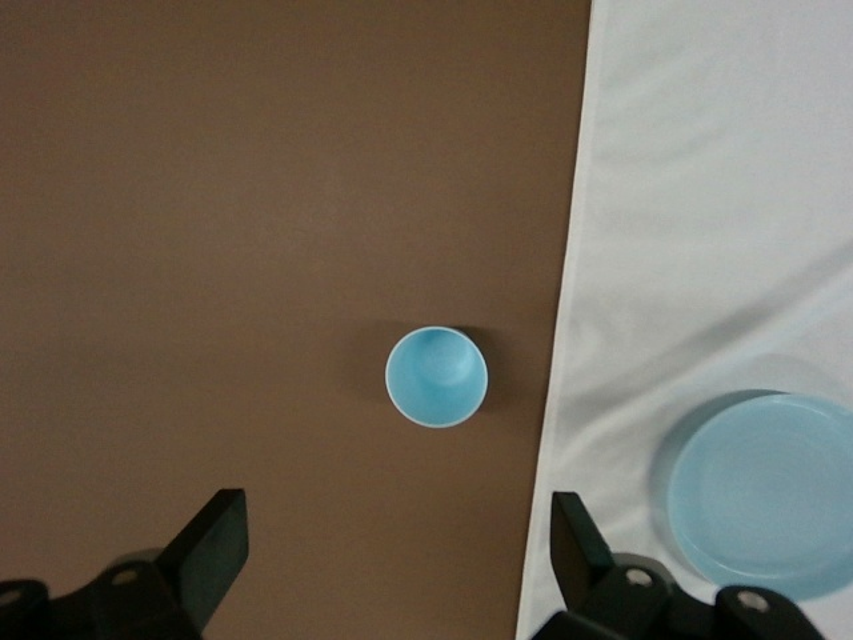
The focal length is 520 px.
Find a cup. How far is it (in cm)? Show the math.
Pixel: (436, 374)
Opposite edges: (385, 377), (487, 377)
Span in the image = 487 − 385 = 102 px
True span ≈ 8.3 cm
Depth = focal length × true span / span in the image = 520 × 8.3 / 102 = 42.3 cm
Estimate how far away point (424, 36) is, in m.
0.432
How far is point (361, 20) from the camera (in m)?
0.436
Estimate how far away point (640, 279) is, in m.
0.437
